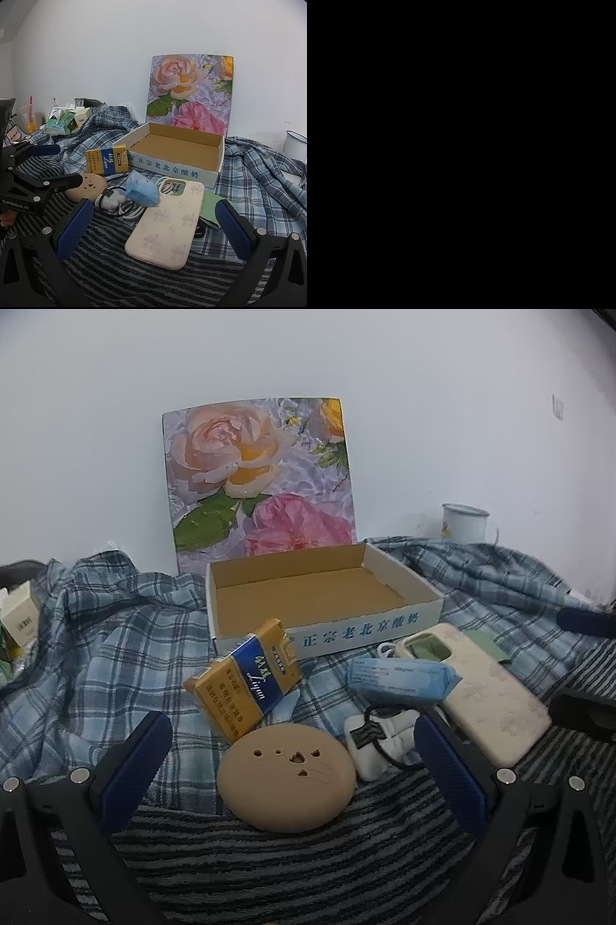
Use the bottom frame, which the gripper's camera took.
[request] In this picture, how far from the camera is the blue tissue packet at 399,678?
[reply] Approximately 7.3 in.
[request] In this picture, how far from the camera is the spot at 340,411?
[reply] Approximately 16.4 in.
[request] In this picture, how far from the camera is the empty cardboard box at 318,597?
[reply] Approximately 14.6 in.
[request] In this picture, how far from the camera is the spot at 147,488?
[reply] Approximately 16.0 in.
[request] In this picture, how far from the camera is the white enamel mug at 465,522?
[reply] Approximately 19.4 in.
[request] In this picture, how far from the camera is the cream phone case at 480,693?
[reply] Approximately 7.6 in.
